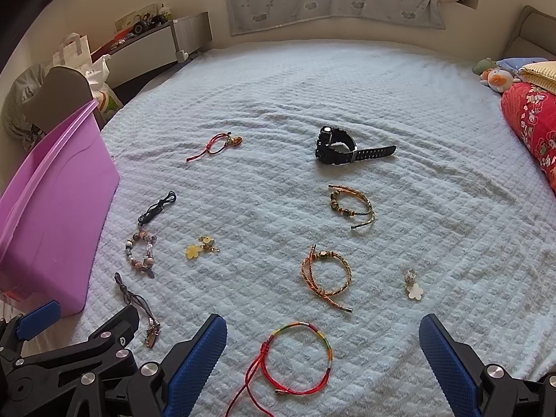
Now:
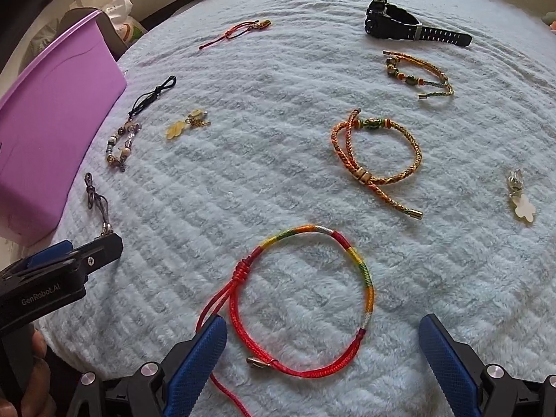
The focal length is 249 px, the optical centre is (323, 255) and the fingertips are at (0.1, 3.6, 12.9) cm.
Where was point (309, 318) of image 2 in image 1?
[302, 366]
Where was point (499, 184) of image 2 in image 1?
[399, 281]
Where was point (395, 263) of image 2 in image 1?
[340, 336]
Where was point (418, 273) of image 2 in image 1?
[352, 339]
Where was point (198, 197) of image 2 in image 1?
[227, 306]
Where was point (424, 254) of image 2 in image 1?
[355, 329]
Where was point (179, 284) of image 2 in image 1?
[226, 358]
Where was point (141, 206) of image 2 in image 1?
[182, 309]
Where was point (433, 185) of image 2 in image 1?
[358, 291]
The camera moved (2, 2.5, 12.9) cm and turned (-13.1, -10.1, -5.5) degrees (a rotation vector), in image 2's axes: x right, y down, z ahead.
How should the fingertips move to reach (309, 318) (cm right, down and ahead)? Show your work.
Same point in image 1: (302, 366)
Lens distortion: too large to triangulate
Depth ≈ 11.4 cm
Right of the camera = (x − centre x) × depth / focal length = (309 − 323) × 11.4 / 249 = -0.6 cm
Down from the camera = (y − centre y) × depth / focal length = (318 − 255) × 11.4 / 249 = 2.9 cm
Offset = (right, down, depth) − fingertips = (-0.6, 2.9, 11.4) − (0.1, 3.6, 12.9) = (-0.7, -0.7, -1.5) cm
Would closing now pinch that exact spot? maybe
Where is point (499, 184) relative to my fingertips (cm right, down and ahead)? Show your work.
Same point in image 1: (399, 281)
Lens distortion: too large to triangulate
Depth ≈ 12.4 cm
Right of the camera ≈ 11.2 cm
Down from the camera ≈ -4.5 cm
Offset = (right, down, depth) − fingertips = (11.2, -4.5, 12.4) − (0.1, 3.6, 12.9) = (11.1, -8.1, -0.5) cm
Would closing now pinch that exact spot? no
